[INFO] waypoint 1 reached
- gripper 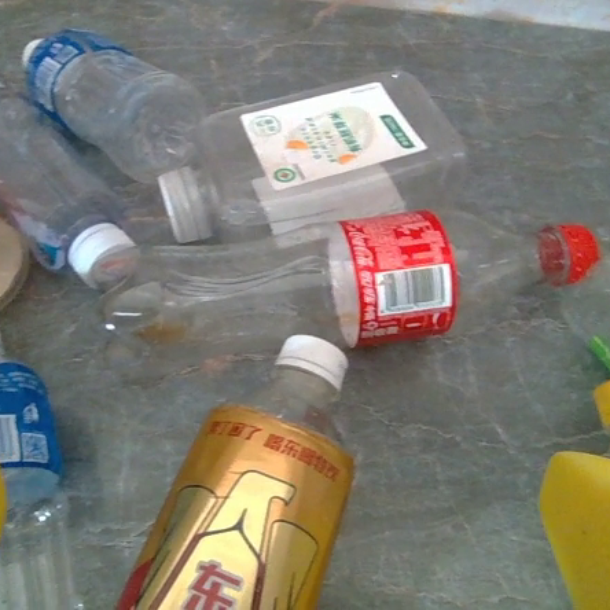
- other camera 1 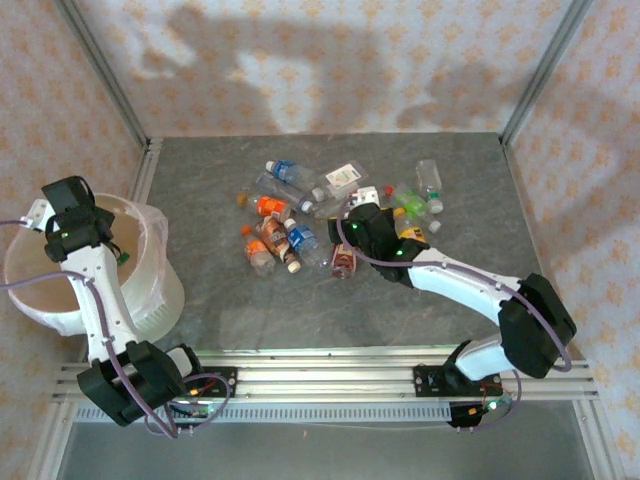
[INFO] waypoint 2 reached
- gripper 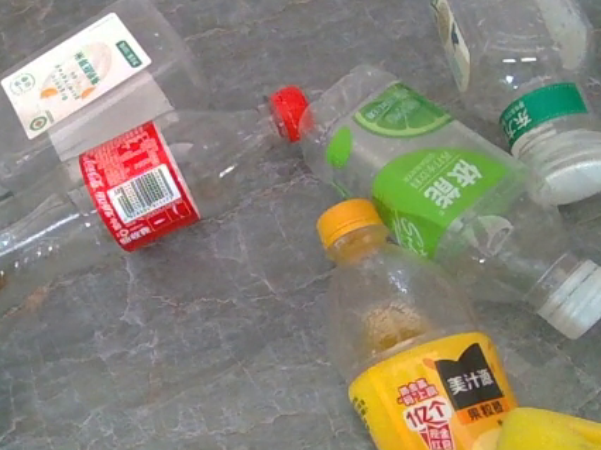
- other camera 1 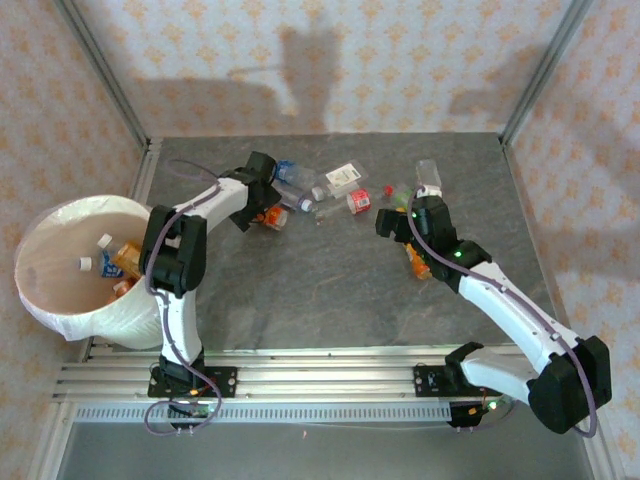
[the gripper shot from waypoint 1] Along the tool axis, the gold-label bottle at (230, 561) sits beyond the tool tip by 44 millimetres.
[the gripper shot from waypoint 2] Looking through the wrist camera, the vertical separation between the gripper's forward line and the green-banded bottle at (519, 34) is 39 millimetres up.
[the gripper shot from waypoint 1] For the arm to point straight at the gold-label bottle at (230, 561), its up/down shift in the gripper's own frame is 83 millimetres down.
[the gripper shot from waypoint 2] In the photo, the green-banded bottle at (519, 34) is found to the right of the gripper.
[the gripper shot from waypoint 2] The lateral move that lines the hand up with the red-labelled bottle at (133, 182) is 45 millimetres to the left.
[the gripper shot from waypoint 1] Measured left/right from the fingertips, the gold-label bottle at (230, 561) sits 13 millimetres to the left.
